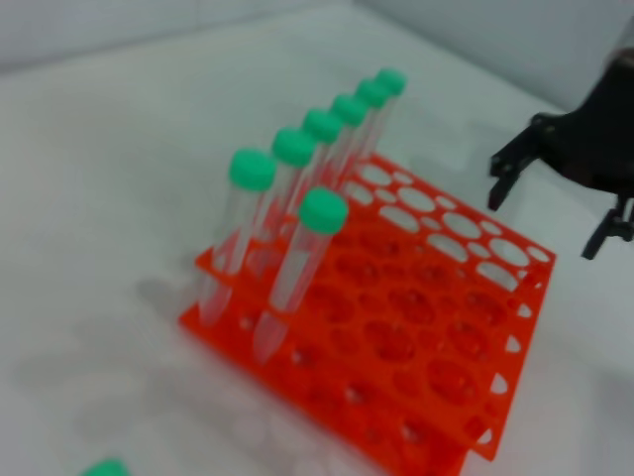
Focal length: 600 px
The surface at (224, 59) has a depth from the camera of 60 centimetres.
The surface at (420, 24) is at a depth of 88 centimetres.
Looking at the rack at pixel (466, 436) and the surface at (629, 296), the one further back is the surface at (629, 296).
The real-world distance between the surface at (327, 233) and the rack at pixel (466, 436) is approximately 11 centimetres.
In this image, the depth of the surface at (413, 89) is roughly 72 centimetres.
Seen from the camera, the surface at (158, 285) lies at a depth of 35 centimetres.
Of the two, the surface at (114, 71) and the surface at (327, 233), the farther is the surface at (114, 71).
